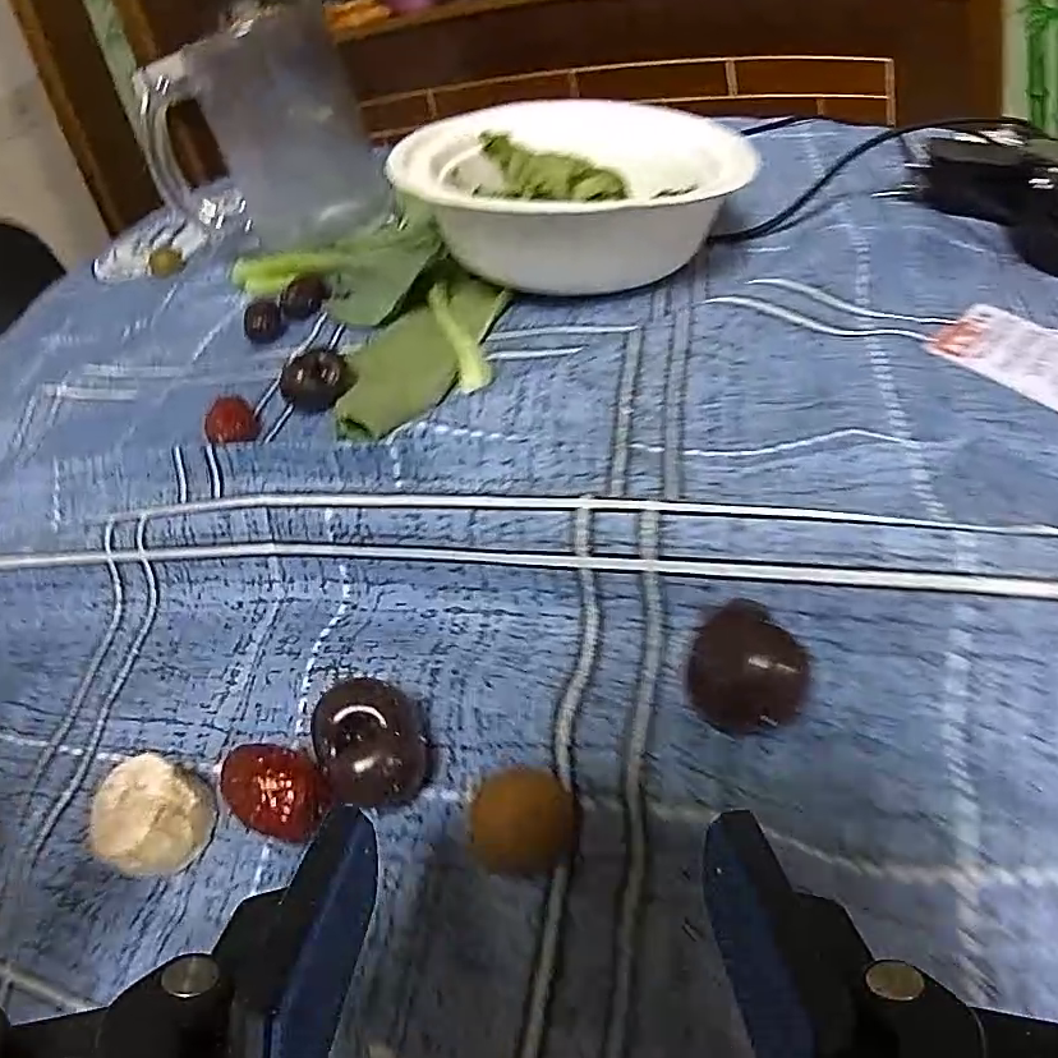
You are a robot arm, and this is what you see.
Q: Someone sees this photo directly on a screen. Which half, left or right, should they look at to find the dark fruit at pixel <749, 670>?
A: Right
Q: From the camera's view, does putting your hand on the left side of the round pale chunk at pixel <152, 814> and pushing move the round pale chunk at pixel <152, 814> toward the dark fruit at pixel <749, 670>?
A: Yes
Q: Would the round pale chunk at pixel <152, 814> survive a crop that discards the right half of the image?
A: Yes
